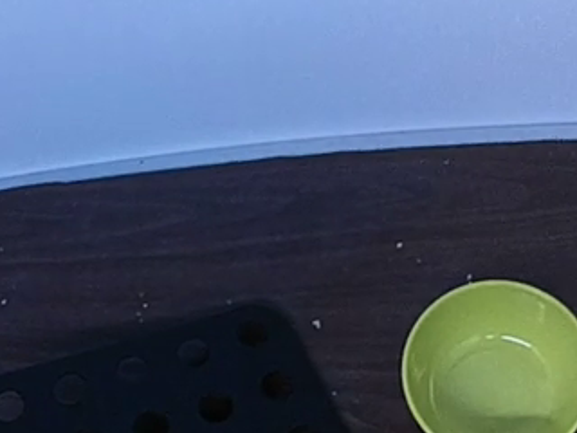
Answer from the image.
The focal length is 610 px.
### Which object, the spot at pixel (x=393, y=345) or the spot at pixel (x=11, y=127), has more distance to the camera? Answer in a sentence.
From the camera's viewpoint, the farther of the spot at pixel (x=393, y=345) and the spot at pixel (x=11, y=127) is the spot at pixel (x=11, y=127).

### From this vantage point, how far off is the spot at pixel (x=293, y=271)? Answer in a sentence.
From the look of it, the spot at pixel (x=293, y=271) is 45.5 cm from the camera.

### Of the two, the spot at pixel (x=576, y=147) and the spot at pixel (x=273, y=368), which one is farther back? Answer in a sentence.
Ranking the spot at pixel (x=576, y=147) and the spot at pixel (x=273, y=368) by depth, the farther comes out as the spot at pixel (x=576, y=147).

